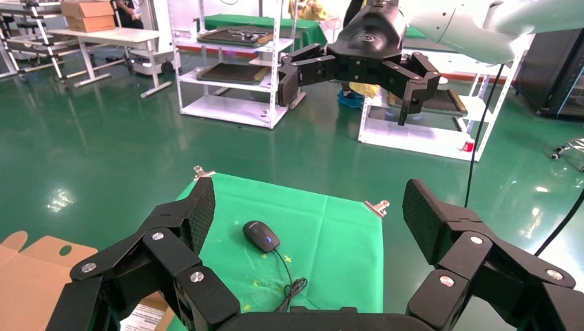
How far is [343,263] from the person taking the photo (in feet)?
2.399

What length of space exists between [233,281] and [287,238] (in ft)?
0.591

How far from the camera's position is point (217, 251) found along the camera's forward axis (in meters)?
0.739

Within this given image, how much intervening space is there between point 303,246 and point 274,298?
16.6 cm

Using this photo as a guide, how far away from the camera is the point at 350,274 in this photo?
0.706 m

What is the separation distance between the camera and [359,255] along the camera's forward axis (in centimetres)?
75.3

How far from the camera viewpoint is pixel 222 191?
94.1 centimetres

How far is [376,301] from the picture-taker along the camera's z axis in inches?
25.44

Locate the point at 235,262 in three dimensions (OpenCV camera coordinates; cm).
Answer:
(-13.6, 22.3, 71.5)

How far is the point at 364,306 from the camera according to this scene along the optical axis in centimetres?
63.5

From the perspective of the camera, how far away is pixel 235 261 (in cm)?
71.5

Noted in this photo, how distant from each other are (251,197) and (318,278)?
344 millimetres

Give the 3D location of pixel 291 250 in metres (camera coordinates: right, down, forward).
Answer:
(-0.003, 0.205, 0.755)

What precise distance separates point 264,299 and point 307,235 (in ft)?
0.725

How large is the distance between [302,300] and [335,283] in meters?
0.089

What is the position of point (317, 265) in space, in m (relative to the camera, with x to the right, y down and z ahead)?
(0.060, 0.231, 0.721)

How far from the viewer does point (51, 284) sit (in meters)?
0.633
